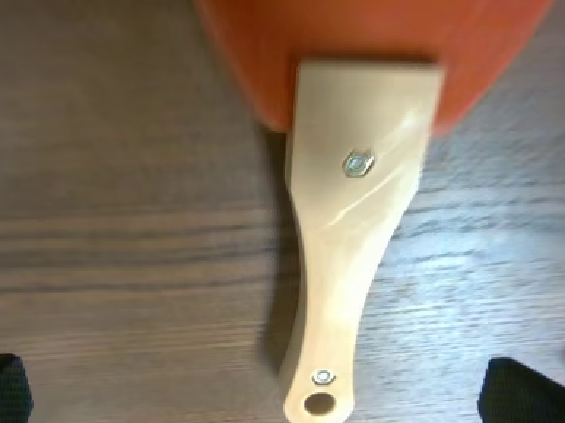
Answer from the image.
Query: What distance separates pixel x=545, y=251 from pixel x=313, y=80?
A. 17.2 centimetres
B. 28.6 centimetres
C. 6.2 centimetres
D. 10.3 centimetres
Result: D. 10.3 centimetres
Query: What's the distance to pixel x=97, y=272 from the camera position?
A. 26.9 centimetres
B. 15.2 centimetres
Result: B. 15.2 centimetres
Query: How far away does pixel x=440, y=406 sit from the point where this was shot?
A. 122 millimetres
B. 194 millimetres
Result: B. 194 millimetres
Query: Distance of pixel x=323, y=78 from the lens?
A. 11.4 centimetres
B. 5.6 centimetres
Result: A. 11.4 centimetres
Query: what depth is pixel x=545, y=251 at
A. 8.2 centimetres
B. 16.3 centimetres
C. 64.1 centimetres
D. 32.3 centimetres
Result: B. 16.3 centimetres
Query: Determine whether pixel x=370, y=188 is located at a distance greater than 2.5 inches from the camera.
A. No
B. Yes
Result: B. Yes
